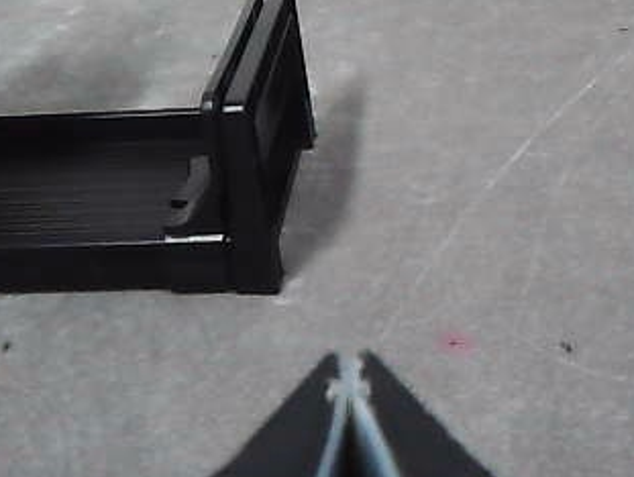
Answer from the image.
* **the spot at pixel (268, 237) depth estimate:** 33 cm.
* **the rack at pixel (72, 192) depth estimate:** 41 cm.
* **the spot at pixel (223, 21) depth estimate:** 56 cm.
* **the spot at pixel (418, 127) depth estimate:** 43 cm.
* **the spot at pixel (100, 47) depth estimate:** 55 cm.
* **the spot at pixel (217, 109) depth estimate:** 31 cm.
